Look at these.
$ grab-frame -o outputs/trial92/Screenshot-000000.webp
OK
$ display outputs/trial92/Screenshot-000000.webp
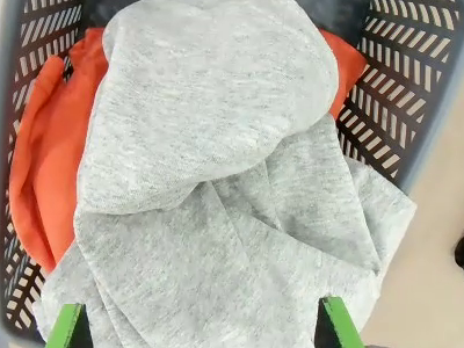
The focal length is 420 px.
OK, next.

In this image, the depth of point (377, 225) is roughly 22 centimetres.
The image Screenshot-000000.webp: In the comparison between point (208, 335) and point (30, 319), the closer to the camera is point (208, 335).
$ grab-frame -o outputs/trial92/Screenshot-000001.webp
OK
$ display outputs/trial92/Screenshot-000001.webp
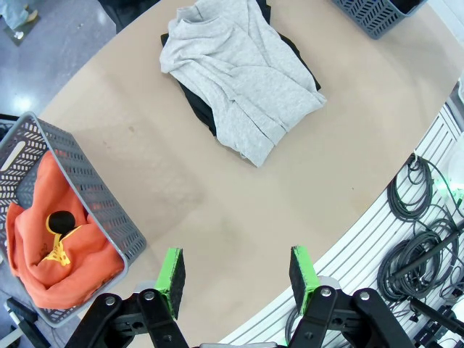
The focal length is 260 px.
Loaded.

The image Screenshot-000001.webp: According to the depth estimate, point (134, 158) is 45 centimetres from the camera.
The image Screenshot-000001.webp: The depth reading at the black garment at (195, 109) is 43 centimetres.
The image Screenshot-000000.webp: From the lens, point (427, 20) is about 22 centimetres away.
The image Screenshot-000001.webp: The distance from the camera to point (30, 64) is 132 centimetres.
